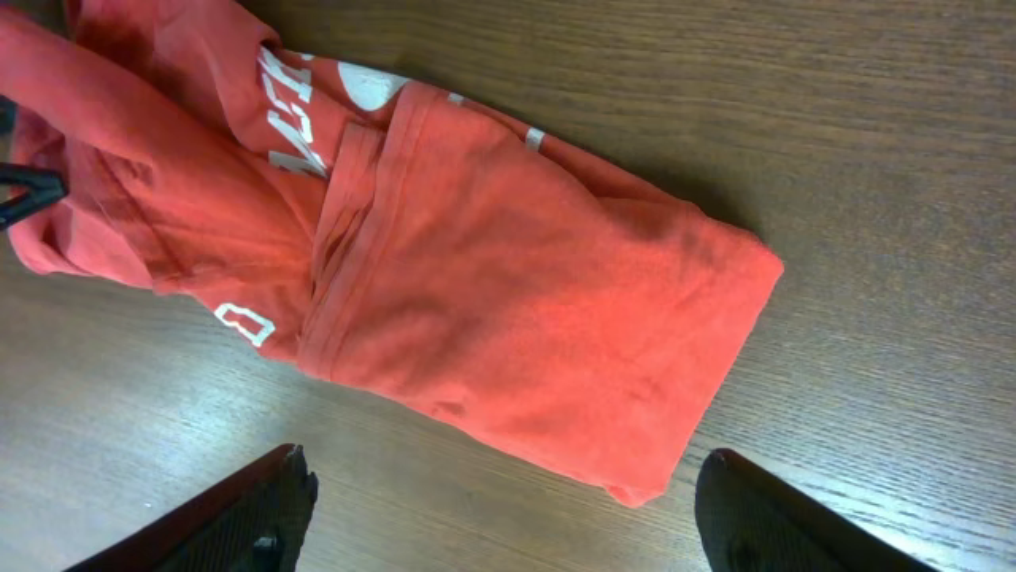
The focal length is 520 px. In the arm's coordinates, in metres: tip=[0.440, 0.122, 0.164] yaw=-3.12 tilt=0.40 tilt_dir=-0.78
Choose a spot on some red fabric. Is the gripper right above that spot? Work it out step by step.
Red fabric: at (470, 275)
Where the gripper would land: (592, 321)
Error right in the image ≈ -0.058 m
Error up in the image ≈ 0.016 m
Image right, in the arm's axes = (cos(yaw), sin(yaw)) = (cos(-3.12), sin(-3.12)) = (-1.000, -0.022)
Image up, in the arm's axes = (-sin(yaw), cos(yaw)) = (0.022, -1.000)
Move = error right * image right + error up * image up = -0.058 * (-1.000, -0.022) + 0.016 * (0.022, -1.000) = (0.058, -0.015) m
New position = tip + move = (0.440, 0.122) + (0.058, -0.015) = (0.498, 0.107) m
Length of the move = sqrt(0.058^2 + (-0.015)^2) = 0.060 m
Lined up (within 0.02 m)? 0.060 >= 0.02, so no
